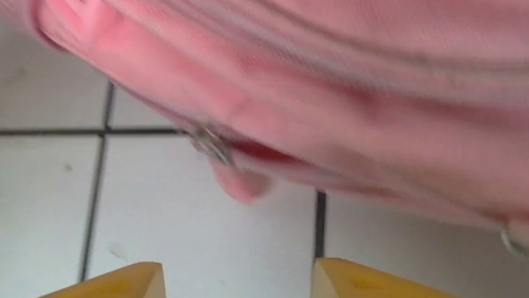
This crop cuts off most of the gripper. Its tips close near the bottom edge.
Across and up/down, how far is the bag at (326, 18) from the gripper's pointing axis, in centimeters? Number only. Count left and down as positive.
[-1.8, -4.5]

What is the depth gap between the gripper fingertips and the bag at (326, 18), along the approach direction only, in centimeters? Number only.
2.8

